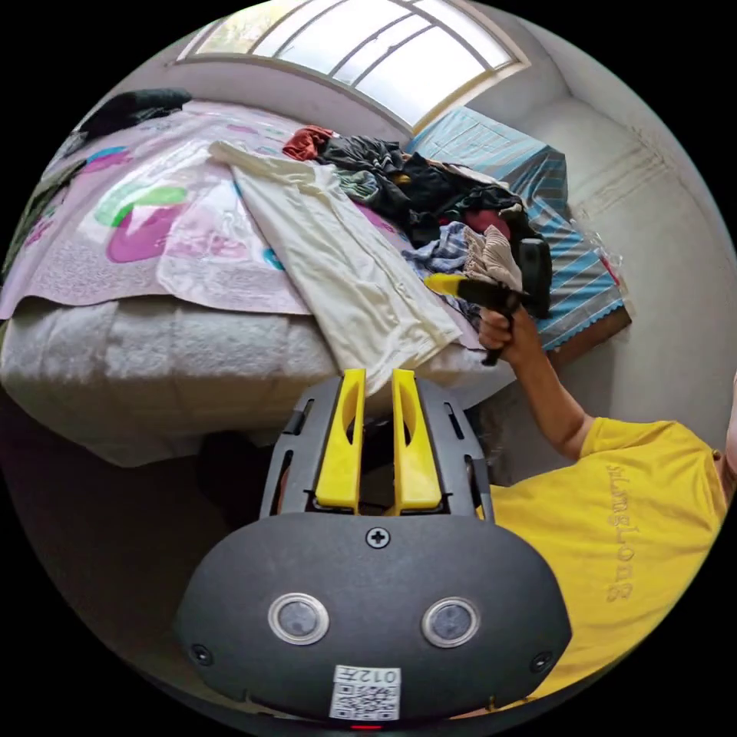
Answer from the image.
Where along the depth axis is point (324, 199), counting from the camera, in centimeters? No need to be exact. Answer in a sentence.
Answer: From the viewpoint of this photo, point (324, 199) is 55 centimeters away.
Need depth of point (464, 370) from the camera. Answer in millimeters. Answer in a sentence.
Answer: The camera is separated from point (464, 370) by 599 millimeters.
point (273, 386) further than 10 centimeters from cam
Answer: Yep.
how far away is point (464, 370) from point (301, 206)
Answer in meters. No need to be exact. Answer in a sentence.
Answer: The actual distance between point (301, 206) and point (464, 370) is close to 0.65 meters.
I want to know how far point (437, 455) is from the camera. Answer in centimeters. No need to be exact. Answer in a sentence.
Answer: The range from the camera to point (437, 455) is 8 centimeters.
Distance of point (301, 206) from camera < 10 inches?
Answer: Nope.
